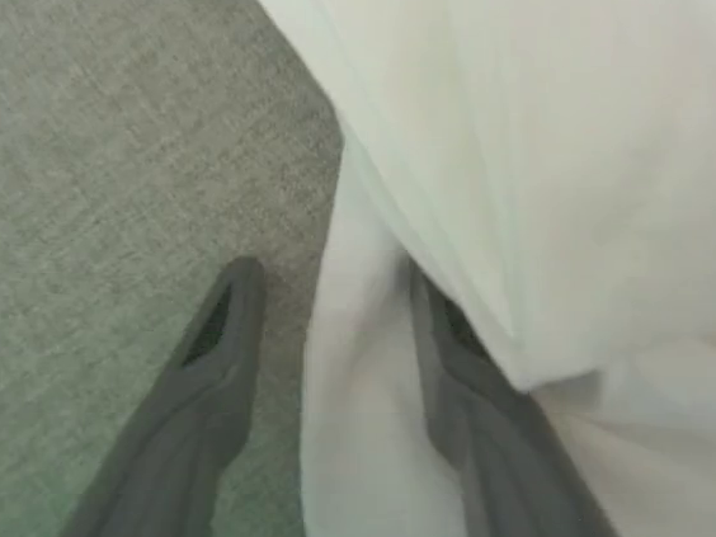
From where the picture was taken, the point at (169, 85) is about 119 mm away.
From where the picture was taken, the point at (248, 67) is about 117 mm away.
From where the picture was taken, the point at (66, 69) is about 121 mm away.
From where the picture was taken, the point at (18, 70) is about 122 mm away.
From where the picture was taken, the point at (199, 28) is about 120 mm away.
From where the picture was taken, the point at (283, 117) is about 113 mm away.
